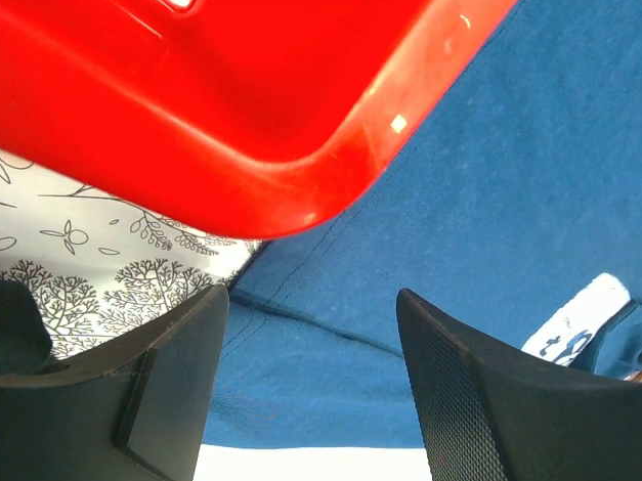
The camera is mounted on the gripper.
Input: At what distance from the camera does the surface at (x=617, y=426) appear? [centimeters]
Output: 4.5 cm
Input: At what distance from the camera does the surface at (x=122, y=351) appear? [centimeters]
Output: 8.3 cm
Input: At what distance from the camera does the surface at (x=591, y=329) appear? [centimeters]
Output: 37.7 cm
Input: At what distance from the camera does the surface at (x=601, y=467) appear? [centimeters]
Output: 4.8 cm
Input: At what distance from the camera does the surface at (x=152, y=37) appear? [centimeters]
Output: 10.0 cm
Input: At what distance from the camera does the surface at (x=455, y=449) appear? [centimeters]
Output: 8.7 cm
